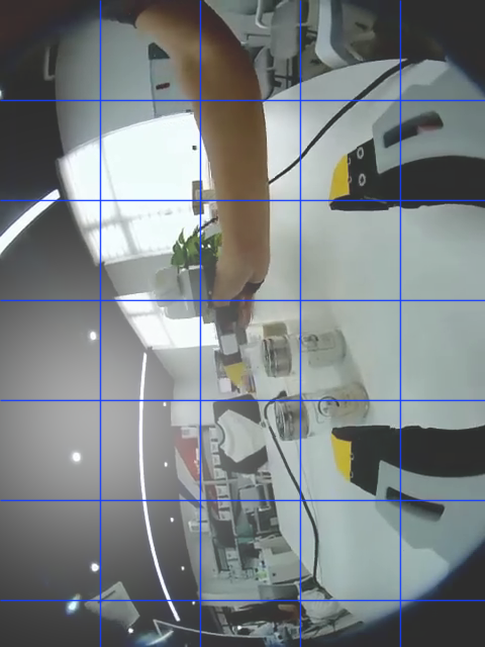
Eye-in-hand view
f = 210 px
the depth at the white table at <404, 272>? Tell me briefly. That's 12 centimeters.
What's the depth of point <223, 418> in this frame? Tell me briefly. It's roughly 109 centimeters from the lens.
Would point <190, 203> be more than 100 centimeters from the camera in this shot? Yes
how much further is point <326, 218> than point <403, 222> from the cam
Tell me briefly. That's about 11 centimeters.
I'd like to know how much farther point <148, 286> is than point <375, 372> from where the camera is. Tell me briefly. It's 281 centimeters farther away.
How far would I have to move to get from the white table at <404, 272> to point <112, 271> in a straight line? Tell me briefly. Roughly 326 centimeters.
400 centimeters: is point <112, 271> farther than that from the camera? No
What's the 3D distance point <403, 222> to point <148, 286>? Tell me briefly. Estimated: 327 centimeters.
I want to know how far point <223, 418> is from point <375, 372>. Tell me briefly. It's about 109 centimeters.
